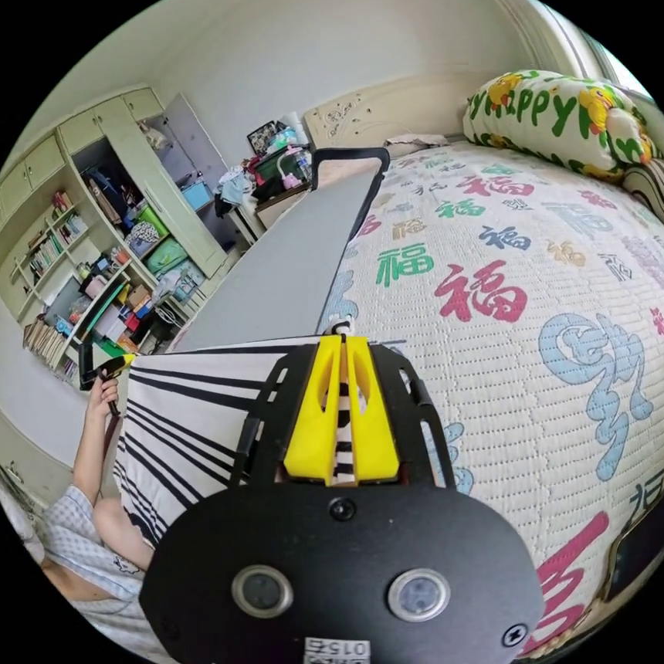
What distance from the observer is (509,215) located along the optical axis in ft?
0.966

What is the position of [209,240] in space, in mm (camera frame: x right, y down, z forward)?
(-1393, -1037, 2149)

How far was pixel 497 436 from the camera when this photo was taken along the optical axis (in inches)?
5.27

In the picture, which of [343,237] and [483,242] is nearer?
[483,242]

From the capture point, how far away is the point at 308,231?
63.1cm

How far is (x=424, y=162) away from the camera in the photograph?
2.642 ft

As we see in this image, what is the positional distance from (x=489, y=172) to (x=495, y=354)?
0.688m

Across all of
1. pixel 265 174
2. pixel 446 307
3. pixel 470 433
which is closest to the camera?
pixel 470 433

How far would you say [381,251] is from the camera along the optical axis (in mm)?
384

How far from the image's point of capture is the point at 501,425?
5.42 inches

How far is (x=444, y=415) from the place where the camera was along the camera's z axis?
16.8 cm

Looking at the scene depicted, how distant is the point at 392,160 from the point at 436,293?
133.4 cm

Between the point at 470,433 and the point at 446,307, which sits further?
the point at 446,307

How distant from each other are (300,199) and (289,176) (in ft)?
1.927

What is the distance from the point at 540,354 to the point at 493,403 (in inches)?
2.87

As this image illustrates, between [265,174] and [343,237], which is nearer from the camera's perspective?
[343,237]

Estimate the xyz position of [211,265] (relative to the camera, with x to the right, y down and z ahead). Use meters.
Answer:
(-1.356, -0.750, 2.185)

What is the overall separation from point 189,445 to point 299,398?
0.272 metres

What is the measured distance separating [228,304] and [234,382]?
0.983 ft

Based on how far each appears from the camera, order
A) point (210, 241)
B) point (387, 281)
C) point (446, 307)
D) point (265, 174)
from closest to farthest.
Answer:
1. point (446, 307)
2. point (387, 281)
3. point (265, 174)
4. point (210, 241)

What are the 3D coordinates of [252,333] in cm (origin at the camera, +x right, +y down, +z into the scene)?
(-14.1, 0.3, 37.1)

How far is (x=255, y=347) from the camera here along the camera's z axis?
0.334 metres

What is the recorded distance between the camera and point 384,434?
0.217 feet
